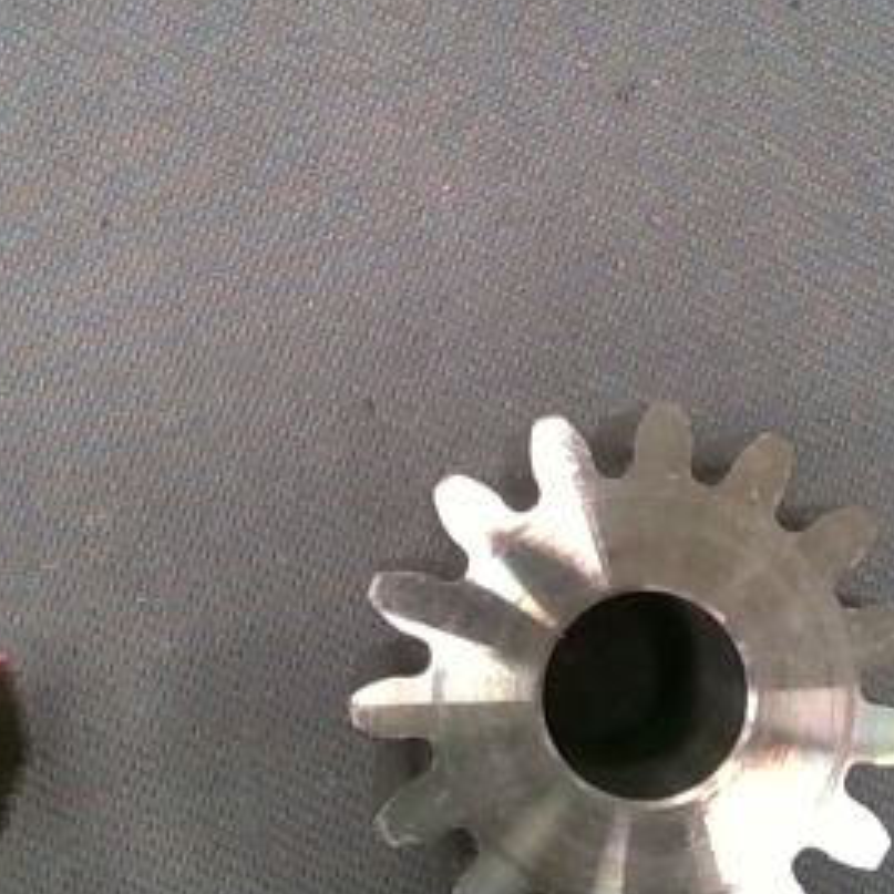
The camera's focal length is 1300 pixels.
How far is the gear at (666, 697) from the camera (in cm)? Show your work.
Actual size ≈ 3.9 cm
Endpoints: (350, 709), (858, 691)
Size in pixels = √((858 - 350)² + (709 - 691)²) = 508 px
Depth = focal length × actual size / size in pixels = 1300 × 3.9 / 508 = 10.0 cm
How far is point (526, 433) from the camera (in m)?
0.122
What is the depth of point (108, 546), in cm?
11.9
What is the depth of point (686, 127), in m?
0.125
